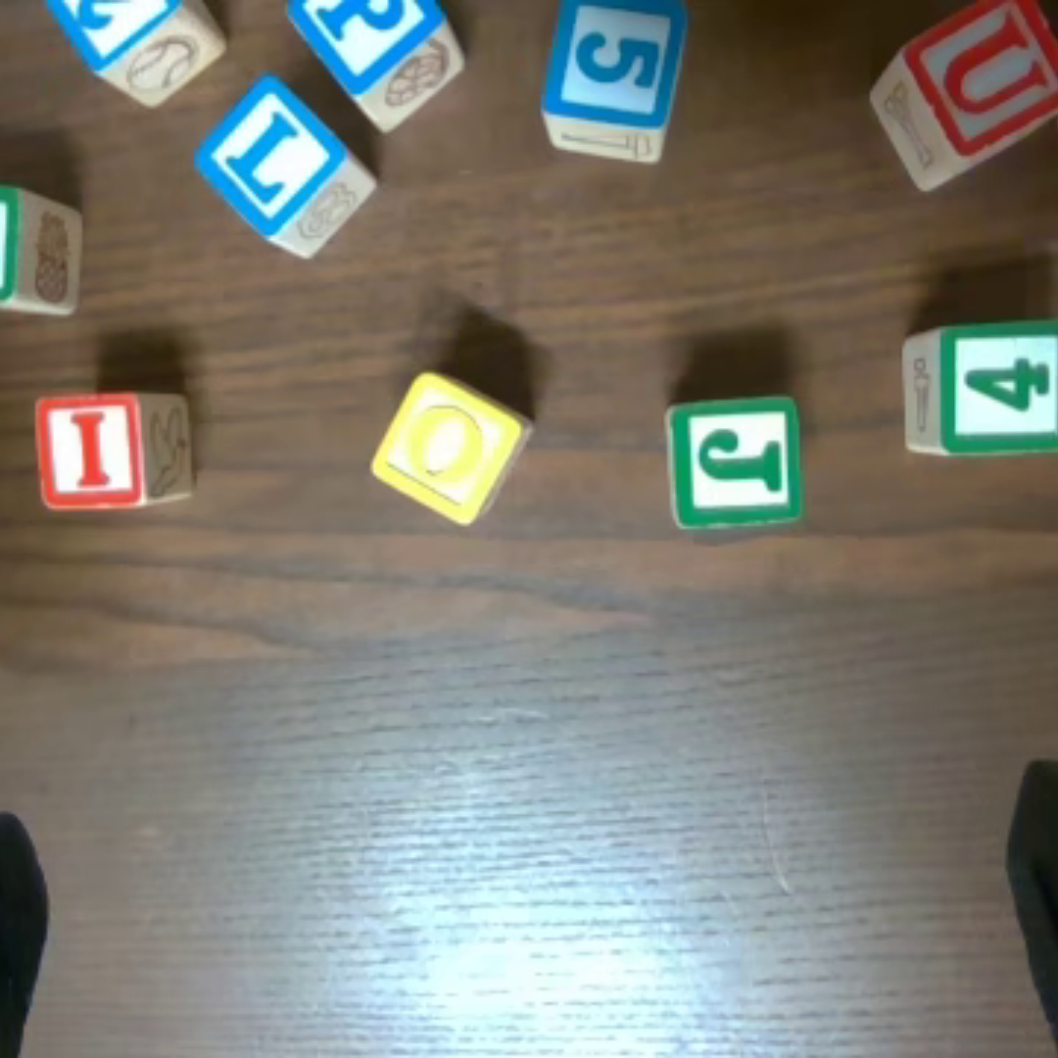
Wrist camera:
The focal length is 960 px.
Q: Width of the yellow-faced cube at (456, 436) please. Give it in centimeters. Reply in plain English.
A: The breadth of the yellow-faced cube at (456, 436) is about 3.1 cm.
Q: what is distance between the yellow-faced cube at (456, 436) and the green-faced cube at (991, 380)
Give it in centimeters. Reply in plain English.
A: distance from the yellow-faced cube at (456, 436) to the green-faced cube at (991, 380) is roughly 12.6 cm
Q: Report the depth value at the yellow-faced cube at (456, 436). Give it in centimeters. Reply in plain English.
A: Measured from the camera, the yellow-faced cube at (456, 436) is 23.7 cm away.
